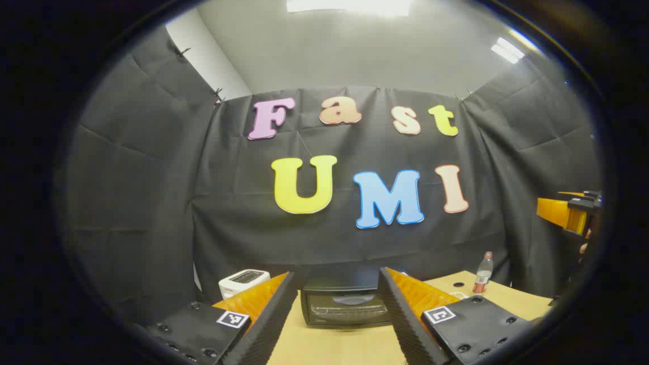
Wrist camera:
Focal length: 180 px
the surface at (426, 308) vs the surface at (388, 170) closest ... the surface at (426, 308)
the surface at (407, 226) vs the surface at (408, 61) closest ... the surface at (407, 226)
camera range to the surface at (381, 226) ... 0.838 m
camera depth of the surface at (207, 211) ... 0.873 m
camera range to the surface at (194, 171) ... 0.906 m
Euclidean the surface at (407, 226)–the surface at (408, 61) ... 2.413 m
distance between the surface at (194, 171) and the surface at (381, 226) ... 1.137 m
